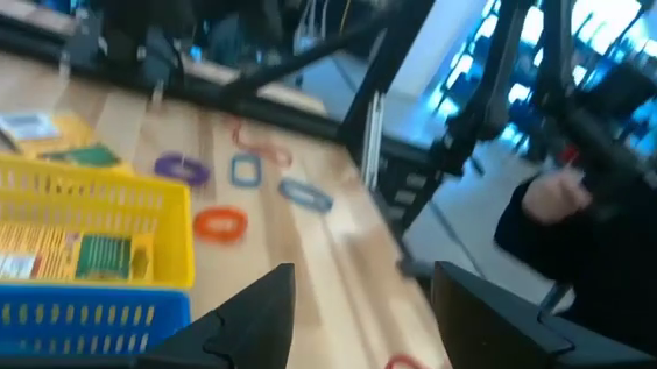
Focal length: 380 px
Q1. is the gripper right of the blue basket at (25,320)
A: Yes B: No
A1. A

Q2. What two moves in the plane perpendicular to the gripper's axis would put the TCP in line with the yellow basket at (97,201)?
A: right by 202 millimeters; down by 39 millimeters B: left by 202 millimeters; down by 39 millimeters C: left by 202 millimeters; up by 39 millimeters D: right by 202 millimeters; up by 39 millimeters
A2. B

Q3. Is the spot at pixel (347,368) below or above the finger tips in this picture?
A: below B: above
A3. A

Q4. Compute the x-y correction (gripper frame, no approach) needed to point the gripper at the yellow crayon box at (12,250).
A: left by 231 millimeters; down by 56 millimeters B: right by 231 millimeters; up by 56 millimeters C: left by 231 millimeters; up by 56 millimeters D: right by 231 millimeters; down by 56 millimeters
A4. A

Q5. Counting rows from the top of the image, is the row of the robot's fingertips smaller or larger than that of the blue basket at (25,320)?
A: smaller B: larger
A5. A

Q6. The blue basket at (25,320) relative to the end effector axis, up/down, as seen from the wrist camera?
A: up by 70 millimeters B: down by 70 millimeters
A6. B

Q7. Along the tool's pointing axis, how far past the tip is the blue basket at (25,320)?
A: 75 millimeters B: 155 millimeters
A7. A

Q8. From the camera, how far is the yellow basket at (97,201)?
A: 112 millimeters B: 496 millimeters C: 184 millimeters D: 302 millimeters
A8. D

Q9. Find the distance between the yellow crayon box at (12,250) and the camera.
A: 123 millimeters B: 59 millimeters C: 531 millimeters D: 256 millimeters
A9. D

